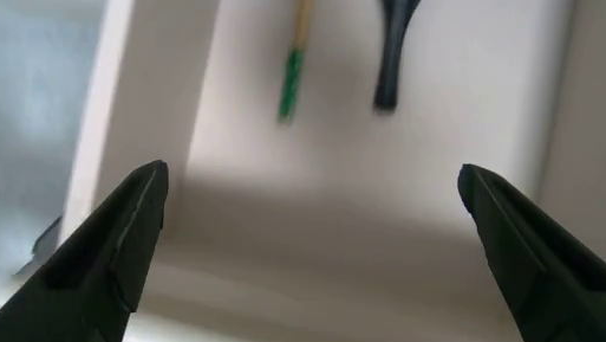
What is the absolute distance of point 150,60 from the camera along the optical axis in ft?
0.928

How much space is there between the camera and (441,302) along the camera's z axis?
36.8cm

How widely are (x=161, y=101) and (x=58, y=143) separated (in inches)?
27.32

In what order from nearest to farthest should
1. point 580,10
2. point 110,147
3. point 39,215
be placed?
point 110,147 → point 580,10 → point 39,215

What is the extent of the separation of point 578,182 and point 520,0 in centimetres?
18.8

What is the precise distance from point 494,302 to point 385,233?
0.393 feet

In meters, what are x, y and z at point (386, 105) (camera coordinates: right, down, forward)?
(0.080, -0.063, 0.377)

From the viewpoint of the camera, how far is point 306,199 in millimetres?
378

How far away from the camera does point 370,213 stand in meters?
0.375

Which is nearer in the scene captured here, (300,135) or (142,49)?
(142,49)

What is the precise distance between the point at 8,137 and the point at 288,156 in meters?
0.812

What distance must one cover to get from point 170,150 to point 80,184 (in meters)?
0.105

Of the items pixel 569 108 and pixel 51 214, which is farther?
pixel 51 214

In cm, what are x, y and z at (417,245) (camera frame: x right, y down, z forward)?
(10.8, 7.1, 37.1)

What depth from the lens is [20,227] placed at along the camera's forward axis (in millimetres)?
839

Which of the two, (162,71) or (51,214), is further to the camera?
(51,214)

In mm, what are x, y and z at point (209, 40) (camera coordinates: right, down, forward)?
(-93, -128, 380)

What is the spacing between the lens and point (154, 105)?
0.300m

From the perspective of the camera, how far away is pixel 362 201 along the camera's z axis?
376 mm

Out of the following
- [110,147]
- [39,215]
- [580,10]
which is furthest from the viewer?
[39,215]

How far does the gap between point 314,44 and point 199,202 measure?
7.70 inches

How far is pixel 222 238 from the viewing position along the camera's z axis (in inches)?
14.77

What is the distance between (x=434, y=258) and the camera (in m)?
0.370
